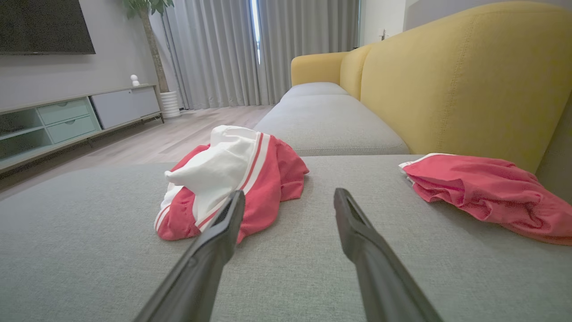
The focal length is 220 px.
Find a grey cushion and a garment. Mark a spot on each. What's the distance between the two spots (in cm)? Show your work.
Grey cushion: at (326, 124), depth ≈ 74.7 cm
Garment: at (247, 161), depth ≈ 26.9 cm
Gap across the image ≈ 24.7 cm
Depth gap = 74.7 − 26.9 = 47.8 cm
Straight-line distance = √(gap across the image² + depth gap²) = √(24.7² + 47.8²) = 53.8 cm
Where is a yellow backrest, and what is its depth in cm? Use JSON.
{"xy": [467, 77], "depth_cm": 48.7}
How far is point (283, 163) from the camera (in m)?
0.310
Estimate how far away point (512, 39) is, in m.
0.439
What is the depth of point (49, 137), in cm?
159.9
